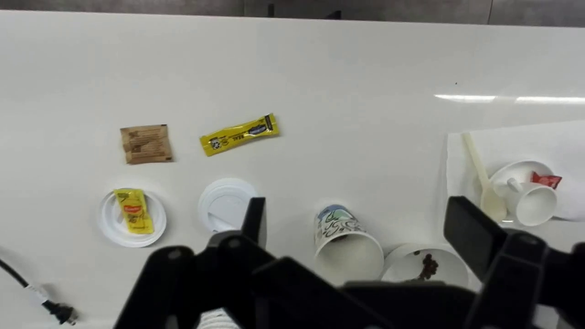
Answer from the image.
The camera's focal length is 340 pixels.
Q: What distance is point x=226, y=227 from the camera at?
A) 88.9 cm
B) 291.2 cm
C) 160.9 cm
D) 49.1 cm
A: D)
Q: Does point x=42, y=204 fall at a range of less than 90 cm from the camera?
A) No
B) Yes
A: B)
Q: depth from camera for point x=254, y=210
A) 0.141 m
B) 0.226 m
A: A)
